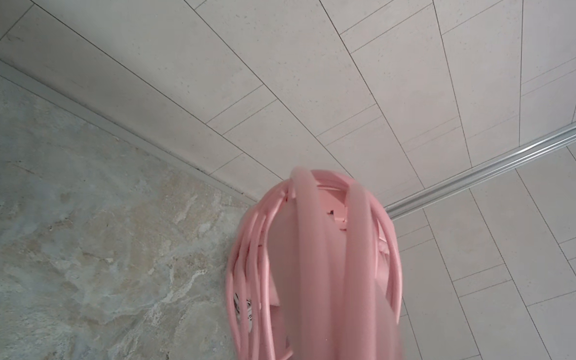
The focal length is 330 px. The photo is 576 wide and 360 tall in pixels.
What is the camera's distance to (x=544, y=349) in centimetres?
62.7

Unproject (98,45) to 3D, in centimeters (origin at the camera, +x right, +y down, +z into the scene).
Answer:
(-22.6, -15.4, 43.3)

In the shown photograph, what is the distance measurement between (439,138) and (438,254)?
0.301 meters

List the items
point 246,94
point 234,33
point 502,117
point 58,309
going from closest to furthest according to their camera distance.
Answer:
point 58,309, point 234,33, point 246,94, point 502,117

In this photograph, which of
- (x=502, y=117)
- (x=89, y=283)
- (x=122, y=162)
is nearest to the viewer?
(x=89, y=283)

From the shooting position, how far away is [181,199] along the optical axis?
55.0 cm

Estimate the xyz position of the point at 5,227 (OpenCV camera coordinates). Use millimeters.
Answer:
(-261, 42, 342)

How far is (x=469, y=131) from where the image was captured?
2.241 feet

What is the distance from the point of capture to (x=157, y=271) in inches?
17.98

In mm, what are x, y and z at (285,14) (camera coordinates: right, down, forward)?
(-1, -199, 427)

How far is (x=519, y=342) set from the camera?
2.150 ft

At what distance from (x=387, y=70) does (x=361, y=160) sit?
23.6 cm

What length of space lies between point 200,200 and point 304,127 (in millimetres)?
219

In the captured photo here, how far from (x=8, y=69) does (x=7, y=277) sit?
0.224m

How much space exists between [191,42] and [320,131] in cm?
26.8

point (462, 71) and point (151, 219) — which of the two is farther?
point (462, 71)

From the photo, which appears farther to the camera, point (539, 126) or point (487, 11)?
point (539, 126)

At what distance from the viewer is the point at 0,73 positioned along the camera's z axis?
40.2 cm

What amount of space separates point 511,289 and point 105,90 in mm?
871

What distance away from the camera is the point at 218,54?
1.520 feet

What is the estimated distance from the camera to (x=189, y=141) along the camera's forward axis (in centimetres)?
59.0

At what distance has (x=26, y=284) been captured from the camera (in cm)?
33.6

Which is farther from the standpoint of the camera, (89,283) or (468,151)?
(468,151)
